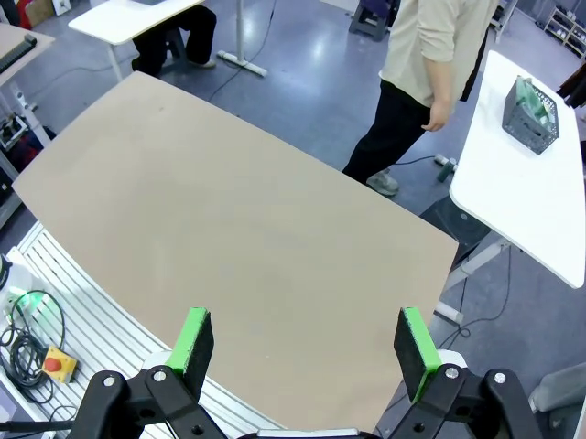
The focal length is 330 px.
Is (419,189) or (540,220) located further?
(419,189)

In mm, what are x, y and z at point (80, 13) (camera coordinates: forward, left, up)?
(2938, 2709, 2698)

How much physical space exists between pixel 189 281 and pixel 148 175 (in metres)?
0.321

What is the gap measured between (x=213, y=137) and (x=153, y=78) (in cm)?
38.9

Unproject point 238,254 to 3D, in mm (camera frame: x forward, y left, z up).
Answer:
(740, 125, -65)

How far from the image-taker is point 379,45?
2.764 metres

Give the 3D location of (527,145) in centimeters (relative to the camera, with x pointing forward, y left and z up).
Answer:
(103.8, -90.6, 31.1)

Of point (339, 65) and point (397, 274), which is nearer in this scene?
point (397, 274)

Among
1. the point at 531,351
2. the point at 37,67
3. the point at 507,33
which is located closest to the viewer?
the point at 531,351

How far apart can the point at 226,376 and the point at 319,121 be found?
1.891 m

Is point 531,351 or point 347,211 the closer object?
point 347,211

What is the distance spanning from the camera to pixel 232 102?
2206 mm

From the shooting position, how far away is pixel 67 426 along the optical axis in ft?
1.740

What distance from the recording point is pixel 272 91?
2.296 m

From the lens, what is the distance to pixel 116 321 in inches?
30.15

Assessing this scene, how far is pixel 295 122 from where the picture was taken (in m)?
2.156

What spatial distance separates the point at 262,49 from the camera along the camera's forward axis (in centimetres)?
255.3

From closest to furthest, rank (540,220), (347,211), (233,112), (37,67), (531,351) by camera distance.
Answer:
(347,211) < (540,220) < (531,351) < (233,112) < (37,67)

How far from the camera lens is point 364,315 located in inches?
27.58

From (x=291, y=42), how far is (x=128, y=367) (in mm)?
2791

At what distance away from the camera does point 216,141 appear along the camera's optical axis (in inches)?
34.93

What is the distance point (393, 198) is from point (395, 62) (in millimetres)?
1046

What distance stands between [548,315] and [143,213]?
2280 mm
